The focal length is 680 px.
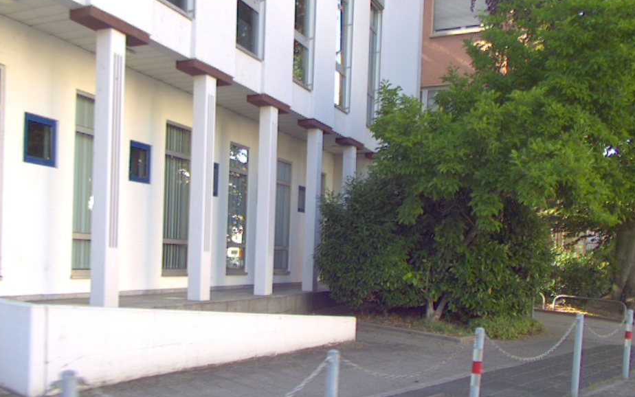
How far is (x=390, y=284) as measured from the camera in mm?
13195

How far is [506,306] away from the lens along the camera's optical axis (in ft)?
45.0

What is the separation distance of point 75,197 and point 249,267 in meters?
5.65

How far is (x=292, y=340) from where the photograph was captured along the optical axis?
938cm

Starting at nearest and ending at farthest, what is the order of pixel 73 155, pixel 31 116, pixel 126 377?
1. pixel 126 377
2. pixel 31 116
3. pixel 73 155

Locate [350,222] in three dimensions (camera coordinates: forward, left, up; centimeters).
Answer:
(1317, -60, -45)

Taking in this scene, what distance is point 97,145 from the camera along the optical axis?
8.62m

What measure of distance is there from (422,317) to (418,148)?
367 centimetres

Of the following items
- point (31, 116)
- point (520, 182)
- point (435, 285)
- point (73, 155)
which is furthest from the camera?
point (435, 285)

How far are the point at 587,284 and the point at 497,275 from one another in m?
7.87

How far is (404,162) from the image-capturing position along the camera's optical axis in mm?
12074

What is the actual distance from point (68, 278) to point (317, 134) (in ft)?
23.5

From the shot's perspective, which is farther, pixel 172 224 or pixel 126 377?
pixel 172 224

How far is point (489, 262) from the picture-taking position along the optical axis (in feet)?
44.2

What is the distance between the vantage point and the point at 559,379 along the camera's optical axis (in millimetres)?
8821

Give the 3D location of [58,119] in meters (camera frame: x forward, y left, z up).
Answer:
(9.66, 3.74, 1.11)

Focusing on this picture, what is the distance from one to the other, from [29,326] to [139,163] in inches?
259

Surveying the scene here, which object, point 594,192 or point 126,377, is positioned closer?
point 126,377

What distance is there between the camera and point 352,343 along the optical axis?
1084 cm

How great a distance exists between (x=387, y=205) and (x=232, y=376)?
21.9 feet

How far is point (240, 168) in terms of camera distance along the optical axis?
1489 centimetres

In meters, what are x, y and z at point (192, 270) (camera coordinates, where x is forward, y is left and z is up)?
(10.75, 1.99, -1.10)

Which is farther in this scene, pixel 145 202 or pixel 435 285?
pixel 435 285
